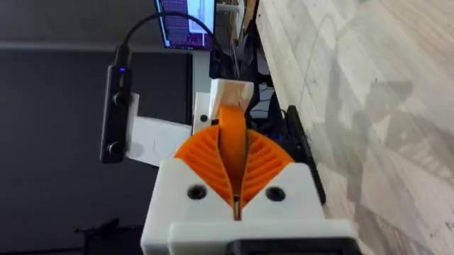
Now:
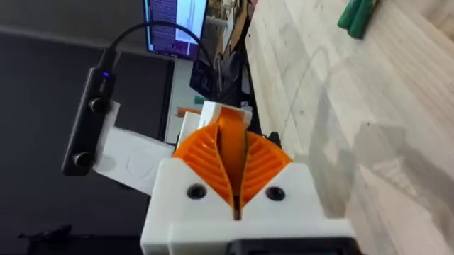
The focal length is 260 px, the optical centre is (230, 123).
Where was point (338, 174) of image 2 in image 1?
[353, 135]
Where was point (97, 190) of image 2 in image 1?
[137, 186]
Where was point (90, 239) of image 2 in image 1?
[136, 229]
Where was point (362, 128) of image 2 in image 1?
[372, 87]
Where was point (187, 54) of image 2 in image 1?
[203, 45]
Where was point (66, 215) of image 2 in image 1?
[112, 211]
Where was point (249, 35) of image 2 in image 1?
[259, 15]
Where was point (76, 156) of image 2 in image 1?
[110, 146]
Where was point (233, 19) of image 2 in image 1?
[244, 3]
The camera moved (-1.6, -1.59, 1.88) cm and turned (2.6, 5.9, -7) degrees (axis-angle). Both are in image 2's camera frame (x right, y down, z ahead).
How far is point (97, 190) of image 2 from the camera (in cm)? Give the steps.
Match in image 1: (137, 186)
Lens distortion: small
With the camera's turn undone = (137, 186) rotated by (-2.6, -5.9, 7) degrees = (96, 188)
Parallax in y = 188 - 190 = -2 px, too small to triangulate
Depth ≈ 182.7 cm
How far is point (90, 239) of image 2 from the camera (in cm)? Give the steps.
Match in image 1: (136, 229)
Lens distortion: small
With the camera's turn undone = (136, 229) rotated by (-2.6, -5.9, 7) degrees = (88, 234)
Parallax in y = 234 - 239 = -5 px, too small to triangulate
Depth ≈ 123.9 cm
